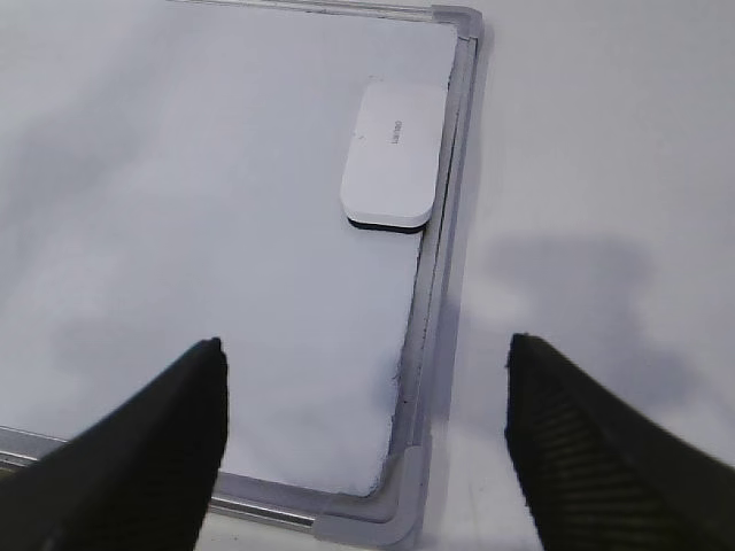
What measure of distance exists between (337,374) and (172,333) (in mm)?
100

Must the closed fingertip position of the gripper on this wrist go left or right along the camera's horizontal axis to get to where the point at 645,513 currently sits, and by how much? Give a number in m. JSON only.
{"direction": "right", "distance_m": 0.033}

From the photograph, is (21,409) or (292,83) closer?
(21,409)

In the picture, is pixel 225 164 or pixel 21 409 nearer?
pixel 21 409

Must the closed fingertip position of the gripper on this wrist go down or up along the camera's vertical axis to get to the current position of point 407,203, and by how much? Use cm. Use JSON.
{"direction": "up", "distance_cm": 5.7}

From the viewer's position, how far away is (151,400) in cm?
9.1

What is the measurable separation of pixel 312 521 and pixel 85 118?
0.35 metres

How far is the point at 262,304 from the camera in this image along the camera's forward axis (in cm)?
33.9

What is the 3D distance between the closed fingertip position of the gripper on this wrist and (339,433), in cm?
18.3

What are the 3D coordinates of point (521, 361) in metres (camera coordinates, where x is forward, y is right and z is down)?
(0.108, 0.029, 0.020)

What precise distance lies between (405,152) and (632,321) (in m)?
0.17

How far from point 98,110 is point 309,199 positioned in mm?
197

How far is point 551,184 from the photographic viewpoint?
0.40m

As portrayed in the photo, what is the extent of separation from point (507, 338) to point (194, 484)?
0.26 metres

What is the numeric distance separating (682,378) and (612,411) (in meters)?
0.27

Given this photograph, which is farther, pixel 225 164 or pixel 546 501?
pixel 225 164

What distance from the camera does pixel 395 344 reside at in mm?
319

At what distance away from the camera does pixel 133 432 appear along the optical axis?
0.08 meters

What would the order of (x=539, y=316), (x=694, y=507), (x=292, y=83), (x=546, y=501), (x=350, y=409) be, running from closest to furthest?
(x=694, y=507) → (x=546, y=501) → (x=350, y=409) → (x=539, y=316) → (x=292, y=83)

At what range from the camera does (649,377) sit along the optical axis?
0.32m

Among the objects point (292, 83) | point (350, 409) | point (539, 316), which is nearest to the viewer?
point (350, 409)

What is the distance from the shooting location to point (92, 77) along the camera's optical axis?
0.47 metres

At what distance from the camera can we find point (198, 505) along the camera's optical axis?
10.3 centimetres

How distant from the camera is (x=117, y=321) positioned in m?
0.33

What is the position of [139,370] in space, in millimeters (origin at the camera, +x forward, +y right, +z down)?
(316, -128, 64)

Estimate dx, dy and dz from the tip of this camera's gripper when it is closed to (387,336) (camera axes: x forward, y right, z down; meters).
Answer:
(0.202, 0.011, 0.022)

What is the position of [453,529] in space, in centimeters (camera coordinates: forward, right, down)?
(27.6, 4.0, 13.4)
